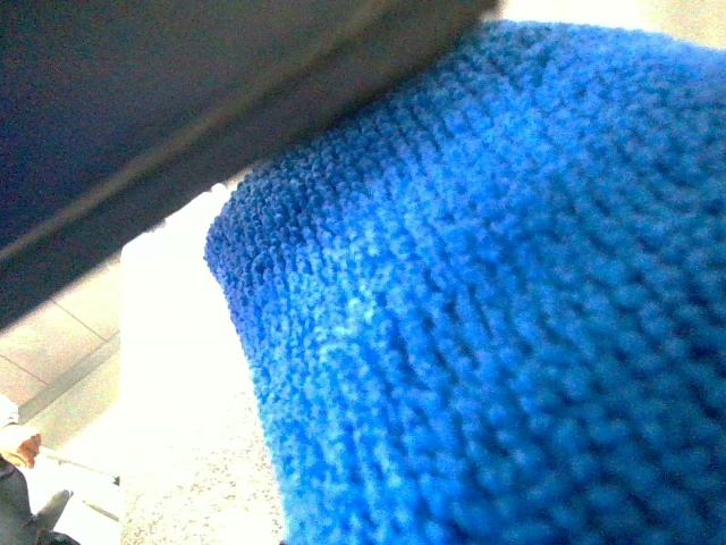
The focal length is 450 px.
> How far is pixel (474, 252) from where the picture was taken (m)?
The depth is 0.063m.
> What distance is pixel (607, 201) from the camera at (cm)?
Roughly 6.1cm.
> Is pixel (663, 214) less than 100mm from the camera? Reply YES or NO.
YES
